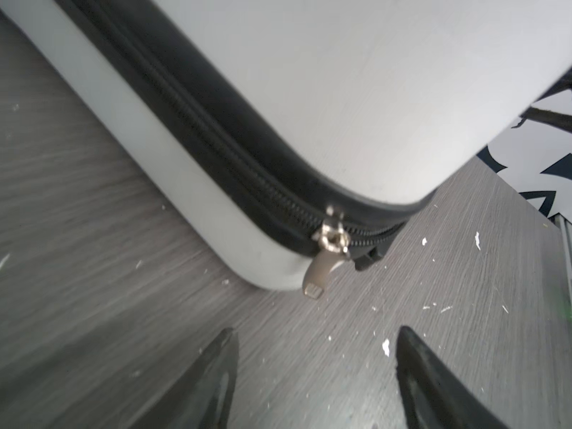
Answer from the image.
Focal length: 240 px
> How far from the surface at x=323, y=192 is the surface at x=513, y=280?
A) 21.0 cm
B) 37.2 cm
B) 37.2 cm
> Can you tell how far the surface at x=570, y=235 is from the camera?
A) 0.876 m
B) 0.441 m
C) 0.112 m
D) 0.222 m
B) 0.441 m
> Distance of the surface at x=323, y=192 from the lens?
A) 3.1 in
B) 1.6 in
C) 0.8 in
A) 3.1 in
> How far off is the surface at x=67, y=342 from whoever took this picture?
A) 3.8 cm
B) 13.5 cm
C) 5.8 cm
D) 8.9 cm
B) 13.5 cm
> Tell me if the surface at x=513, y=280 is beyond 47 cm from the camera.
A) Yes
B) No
B) No
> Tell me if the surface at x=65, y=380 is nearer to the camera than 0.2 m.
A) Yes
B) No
A) Yes
